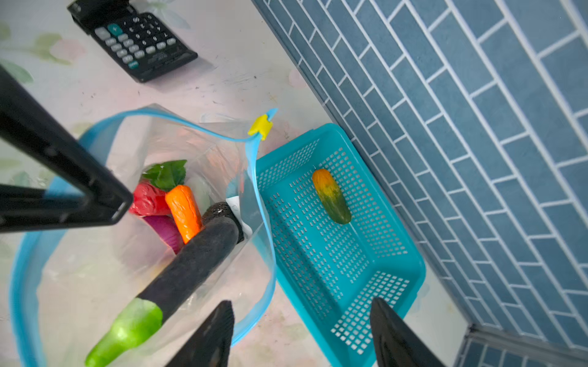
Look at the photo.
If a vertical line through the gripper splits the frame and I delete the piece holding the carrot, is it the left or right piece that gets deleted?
left
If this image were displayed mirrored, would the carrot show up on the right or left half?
right
